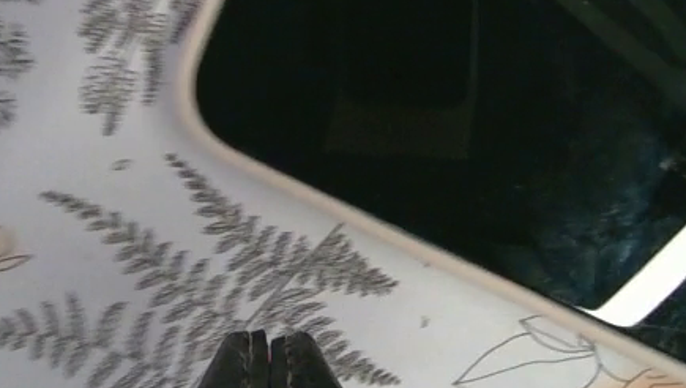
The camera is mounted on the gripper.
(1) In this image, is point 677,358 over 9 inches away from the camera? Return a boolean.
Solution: false
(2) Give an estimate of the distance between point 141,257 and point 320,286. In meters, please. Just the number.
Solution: 0.036
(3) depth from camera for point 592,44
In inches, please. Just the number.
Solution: 4.4
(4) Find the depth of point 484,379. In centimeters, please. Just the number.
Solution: 13.7
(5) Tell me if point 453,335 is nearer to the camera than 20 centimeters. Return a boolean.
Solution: true
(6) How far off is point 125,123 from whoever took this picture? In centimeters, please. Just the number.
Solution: 12.9
